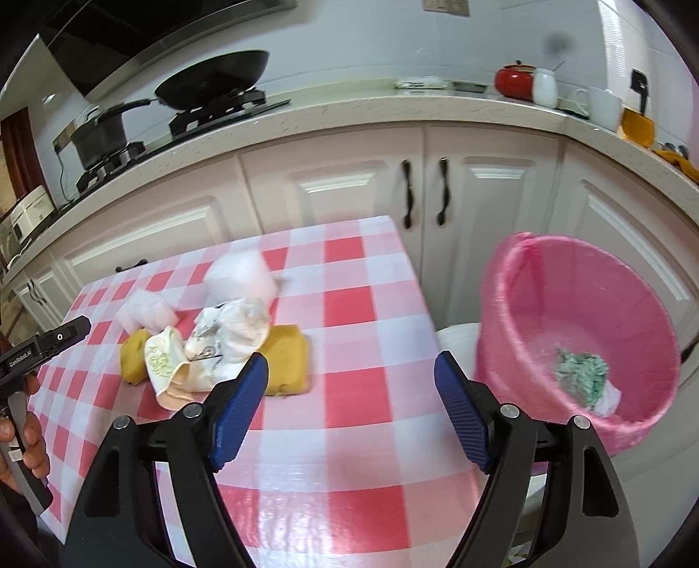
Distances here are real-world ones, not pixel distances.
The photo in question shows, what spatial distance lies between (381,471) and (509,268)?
0.668 feet

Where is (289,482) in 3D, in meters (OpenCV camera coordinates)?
(-0.050, 0.155, 0.170)

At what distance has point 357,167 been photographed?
400mm

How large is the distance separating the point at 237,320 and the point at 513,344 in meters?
0.209

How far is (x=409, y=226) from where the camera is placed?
1.552 ft

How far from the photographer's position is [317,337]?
27.7 centimetres

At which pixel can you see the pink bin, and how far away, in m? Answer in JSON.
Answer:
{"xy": [577, 332], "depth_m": 0.280}

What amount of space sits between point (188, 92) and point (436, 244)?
2.142 ft

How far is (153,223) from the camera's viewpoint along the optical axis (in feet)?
1.389

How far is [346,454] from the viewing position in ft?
0.609

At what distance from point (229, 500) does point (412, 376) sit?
200 millimetres

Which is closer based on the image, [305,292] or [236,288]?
[236,288]

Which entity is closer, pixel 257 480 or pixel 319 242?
pixel 257 480

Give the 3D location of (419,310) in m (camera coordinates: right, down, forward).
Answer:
(0.073, 0.024, 0.287)

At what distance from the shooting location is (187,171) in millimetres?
362

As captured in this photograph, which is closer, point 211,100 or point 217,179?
point 217,179

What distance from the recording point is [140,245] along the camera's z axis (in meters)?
0.450

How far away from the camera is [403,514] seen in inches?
5.66
